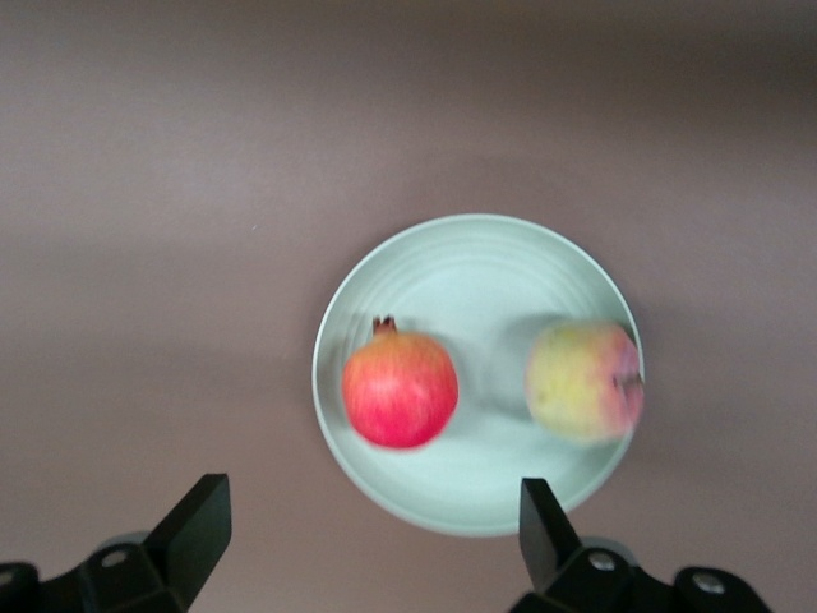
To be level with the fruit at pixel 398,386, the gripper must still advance 6 inches.
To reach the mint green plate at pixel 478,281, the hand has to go right.
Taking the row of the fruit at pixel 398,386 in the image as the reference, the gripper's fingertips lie below it.
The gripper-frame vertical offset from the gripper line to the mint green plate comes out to 2 inches up.
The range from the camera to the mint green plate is 14 inches.
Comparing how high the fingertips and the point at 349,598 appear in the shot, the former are higher.
